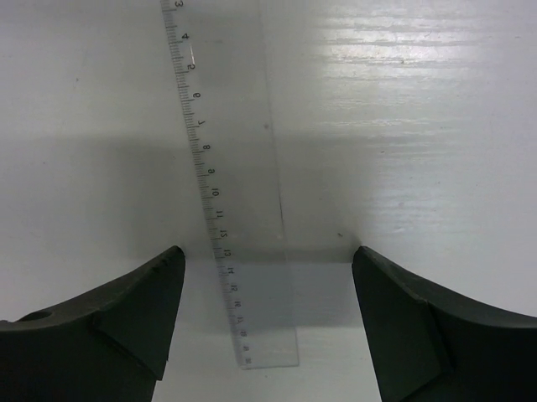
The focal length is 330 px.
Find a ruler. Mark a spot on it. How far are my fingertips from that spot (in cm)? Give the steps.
Where the fingertips would meet: pixel (268, 255), depth ~ 14.9 cm
Ruler: pixel (215, 38), depth ~ 11.4 cm
Ahead = object depth - fingertip depth = 11.4 - 14.9 = -3.5 cm
Right of the fingertips ~ -1.8 cm
Down from the fingertips ~ -8.1 cm
Distance = sqrt(ahead**2 + right**2 + down**2) = sqrt((-3.5)**2 + (-1.8)**2 + (-8.1)**2) = 9.0 cm
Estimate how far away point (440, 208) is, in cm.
13.8
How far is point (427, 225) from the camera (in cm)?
14.1
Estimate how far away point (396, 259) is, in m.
0.149
